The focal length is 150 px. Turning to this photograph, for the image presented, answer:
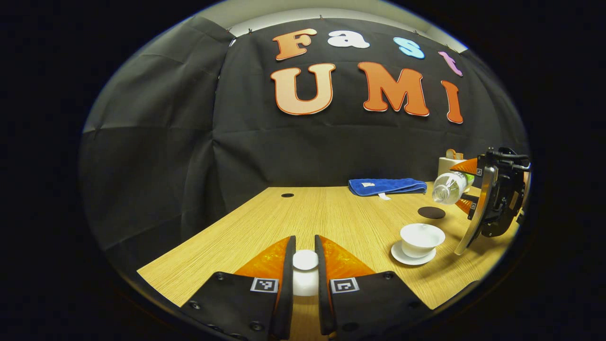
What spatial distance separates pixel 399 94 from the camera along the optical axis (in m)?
0.551

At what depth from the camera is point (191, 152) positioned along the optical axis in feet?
1.685

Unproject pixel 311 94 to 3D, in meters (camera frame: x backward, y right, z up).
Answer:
(-0.656, 0.043, 0.448)

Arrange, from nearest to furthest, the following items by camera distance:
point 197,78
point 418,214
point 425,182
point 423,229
point 423,229
point 418,214
point 197,78
point 425,182

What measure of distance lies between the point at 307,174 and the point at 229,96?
2.084 ft

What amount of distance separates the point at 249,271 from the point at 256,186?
74.7cm

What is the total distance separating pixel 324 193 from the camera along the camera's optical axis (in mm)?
702

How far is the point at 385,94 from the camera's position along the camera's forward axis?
57.2 centimetres

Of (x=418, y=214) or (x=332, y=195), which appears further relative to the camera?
(x=332, y=195)

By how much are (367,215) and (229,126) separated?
757mm

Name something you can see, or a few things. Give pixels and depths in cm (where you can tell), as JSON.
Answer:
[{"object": "open teacup", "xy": [421, 237]}, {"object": "lid", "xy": [305, 259], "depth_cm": 10.4}]

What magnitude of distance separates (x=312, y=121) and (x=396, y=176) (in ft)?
1.802

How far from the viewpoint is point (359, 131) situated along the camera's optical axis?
0.667m

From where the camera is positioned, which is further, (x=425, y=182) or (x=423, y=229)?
(x=425, y=182)

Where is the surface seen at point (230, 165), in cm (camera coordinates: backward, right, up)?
(-72.1, -37.7, 4.8)

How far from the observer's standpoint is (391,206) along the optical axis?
0.480 metres

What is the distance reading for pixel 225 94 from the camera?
2.043 ft

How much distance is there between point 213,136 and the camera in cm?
64.6
